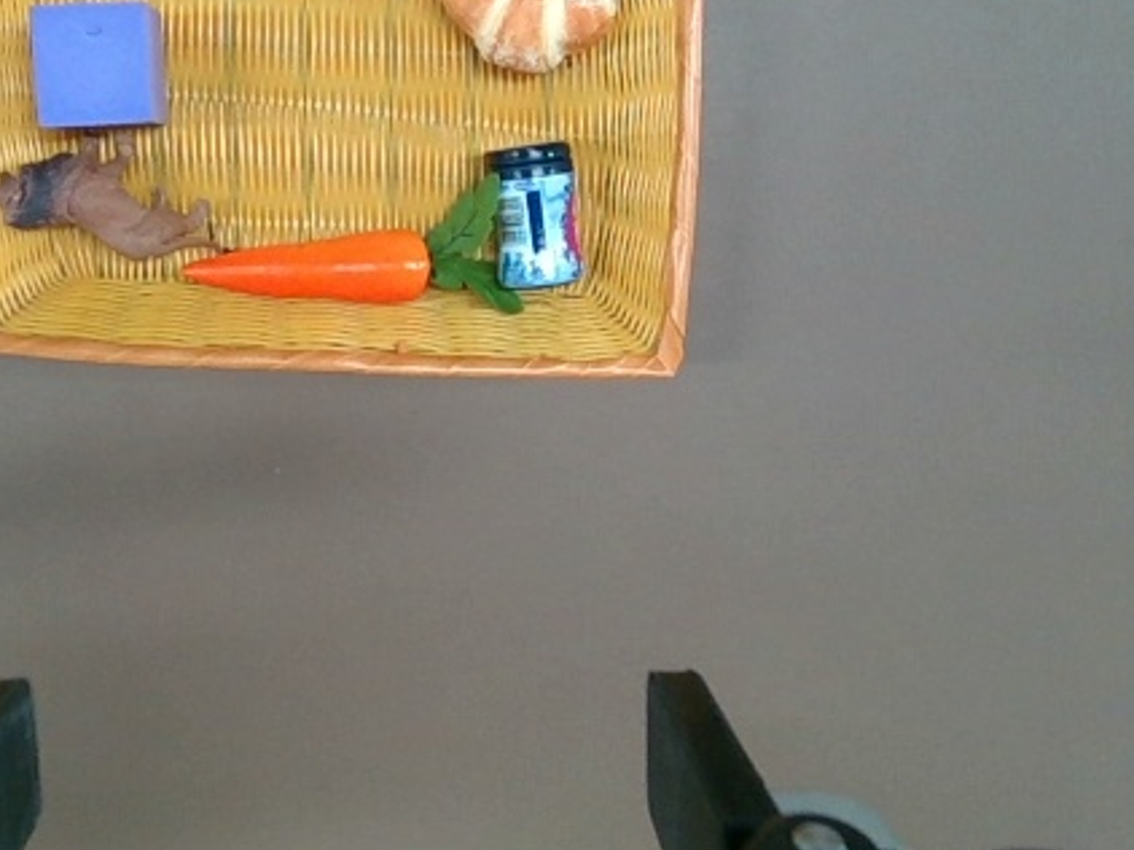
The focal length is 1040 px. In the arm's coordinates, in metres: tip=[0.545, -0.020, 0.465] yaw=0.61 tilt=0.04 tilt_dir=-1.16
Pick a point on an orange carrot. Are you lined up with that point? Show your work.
Orange carrot: at (382, 264)
Where the gripper would land: (393, 300)
Error right in the picture ~ -0.006 m
Error up in the picture ~ 0.021 m
Picture right, in the arm's axes = (cos(yaw), sin(yaw)) = (cos(0.61), sin(0.61)) = (0.820, 0.573)
Picture up, in the arm's axes = (-sin(yaw), cos(yaw)) = (-0.573, 0.820)
Move = error right * picture right + error up * picture up = -0.006 * (0.820, 0.573) + 0.021 * (-0.573, 0.820) = (-0.017, 0.014) m
New position = tip + move = (0.545, -0.020) + (-0.017, 0.014) = (0.528, -0.006) m
Length of the move = sqrt((-0.017)**2 + 0.014**2) = 0.022 m
Lined up (within 0.02 m)? 0.022 >= 0.02, so no
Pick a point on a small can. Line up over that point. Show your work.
Small can: at (536, 173)
Where the gripper would land: (393, 300)
Error right in the picture ~ 0.079 m
Error up in the picture ~ 0.071 m
Picture right, in the arm's axes = (cos(yaw), sin(yaw)) = (cos(0.61), sin(0.61)) = (0.820, 0.573)
Picture up, in the arm's axes = (-sin(yaw), cos(yaw)) = (-0.573, 0.820)
Move = error right * picture right + error up * picture up = 0.079 * (0.820, 0.573) + 0.071 * (-0.573, 0.820) = (0.024, 0.103) m
New position = tip + move = (0.545, -0.020) + (0.024, 0.103) = (0.569, 0.083) m
Length of the move = sqrt(0.024**2 + 0.103**2) = 0.106 m
Lined up to begin with (within 0.02 m)? 0.106 >= 0.02, so no
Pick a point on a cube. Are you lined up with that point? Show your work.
Cube: at (95, 49)
Where the gripper would land: (393, 300)
Error right in the picture ~ -0.151 m
Error up in the picture ~ 0.138 m
Picture right, in the arm's axes = (cos(yaw), sin(yaw)) = (cos(0.61), sin(0.61)) = (0.820, 0.573)
Picture up, in the arm's axes = (-sin(yaw), cos(yaw)) = (-0.573, 0.820)
Move = error right * picture right + error up * picture up = -0.151 * (0.820, 0.573) + 0.138 * (-0.573, 0.820) = (-0.203, 0.027) m
New position = tip + move = (0.545, -0.020) + (-0.203, 0.027) = (0.342, 0.007) m
Length of the move = sqrt((-0.203)**2 + 0.027**2) = 0.205 m
Lined up (within 0.02 m)? 0.205 >= 0.02, so no
